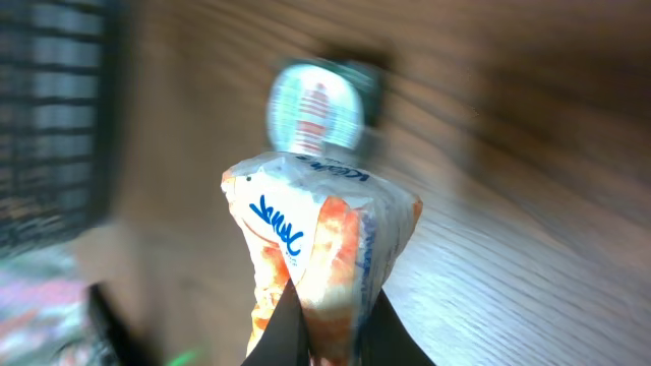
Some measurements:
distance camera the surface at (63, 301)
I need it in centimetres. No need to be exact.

I'd estimate 93 cm.

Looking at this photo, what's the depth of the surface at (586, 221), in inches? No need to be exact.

Depth: 5 in.

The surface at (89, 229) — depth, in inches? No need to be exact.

Approximately 18 in.

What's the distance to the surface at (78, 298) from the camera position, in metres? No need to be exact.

Close to 0.96 m.

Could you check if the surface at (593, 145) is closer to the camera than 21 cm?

Yes.

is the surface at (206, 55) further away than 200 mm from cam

Yes.

